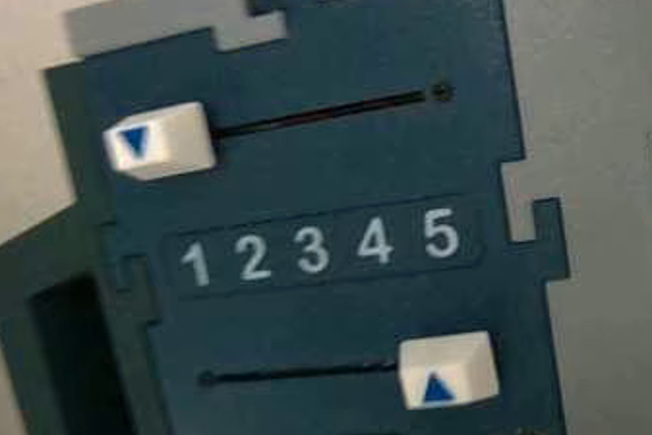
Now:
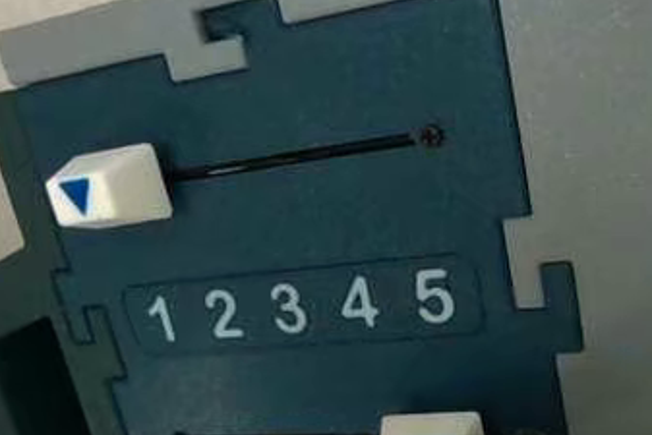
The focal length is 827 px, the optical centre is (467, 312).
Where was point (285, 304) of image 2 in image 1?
[309, 246]
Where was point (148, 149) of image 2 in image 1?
[197, 107]
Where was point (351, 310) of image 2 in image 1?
[367, 248]
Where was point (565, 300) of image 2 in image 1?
[554, 233]
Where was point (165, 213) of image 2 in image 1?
[209, 163]
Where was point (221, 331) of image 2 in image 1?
[250, 273]
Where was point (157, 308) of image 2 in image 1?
[193, 254]
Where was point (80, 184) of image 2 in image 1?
[138, 132]
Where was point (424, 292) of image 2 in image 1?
[432, 230]
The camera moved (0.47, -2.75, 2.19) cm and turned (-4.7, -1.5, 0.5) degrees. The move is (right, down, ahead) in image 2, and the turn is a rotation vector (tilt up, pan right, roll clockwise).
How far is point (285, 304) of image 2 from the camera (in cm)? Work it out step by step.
In image 1: (309, 246)
Lens distortion: small
With the camera's turn undone = (309, 246) rotated by (4.7, 1.5, -0.5) degrees = (329, 179)
Disparity in y = 179 - 304 = -125 px
Pixels from centre = 179 - 312 = -133 px
Depth = (focal length × move down - pixels from centre × move ahead) / disparity = (827 × (-2.75) - (-133) × 2.19) / (-125) = (-2274.25 - (-291.27)) / (-125) = -1982.98 / (-125) = 15.9 cm
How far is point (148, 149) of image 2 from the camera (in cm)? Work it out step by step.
In image 1: (197, 107)
Lens distortion: small
With the camera's turn undone = (197, 107) rotated by (4.7, 1.5, -0.5) degrees = (213, 38)
Disparity in y = 38 - 149 = -111 px
Pixels from centre = 38 - 312 = -274 px
Depth = (focal length × move down - pixels from centre × move ahead) / disparity = (827 × (-2.75) - (-274) × 2.19) / (-111) = (-2274.25 - (-600.06)) / (-111) = -1674.19 / (-111) = 15.1 cm
